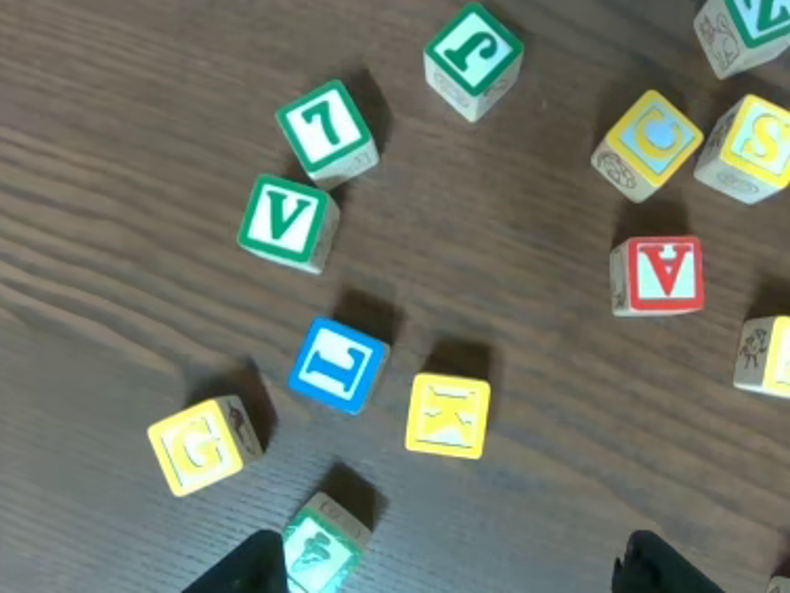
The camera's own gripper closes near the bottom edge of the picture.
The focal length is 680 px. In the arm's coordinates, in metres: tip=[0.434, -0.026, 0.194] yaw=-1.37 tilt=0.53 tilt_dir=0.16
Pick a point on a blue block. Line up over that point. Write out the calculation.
Blue block: at (342, 359)
Where the gripper would land: (434, 448)
Error right in the image ≈ -0.036 m
Error up in the image ≈ 0.034 m
Image right, in the arm's axes = (cos(yaw), sin(yaw)) = (cos(-1.37), sin(-1.37)) = (0.199, -0.980)
Image up, in the arm's axes = (-sin(yaw), cos(yaw)) = (0.980, 0.199)
Move = error right * image right + error up * image up = -0.036 * (0.199, -0.980) + 0.034 * (0.980, 0.199) = (0.026, 0.042) m
New position = tip + move = (0.434, -0.026) + (0.026, 0.042) = (0.460, 0.016) m
Length of the move = sqrt(0.026^2 + 0.042^2) = 0.049 m
Lined up before moving (within 0.02 m)? 0.049 >= 0.02, so no
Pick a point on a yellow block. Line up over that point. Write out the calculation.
Yellow block: at (449, 401)
Where the gripper would land: (434, 448)
Error right in the image ≈ 0.006 m
Error up in the image ≈ 0.018 m
Image right, in the arm's axes = (cos(yaw), sin(yaw)) = (cos(-1.37), sin(-1.37)) = (0.199, -0.980)
Image up, in the arm's axes = (-sin(yaw), cos(yaw)) = (0.980, 0.199)
Move = error right * image right + error up * image up = 0.006 * (0.199, -0.980) + 0.018 * (0.980, 0.199) = (0.019, -0.002) m
New position = tip + move = (0.434, -0.026) + (0.019, -0.002) = (0.453, -0.028) m
Length of the move = sqrt(0.019^2 + (-0.002)^2) = 0.019 m
Lined up before moving (within 0.02 m)? 0.019 < 0.02, so yes
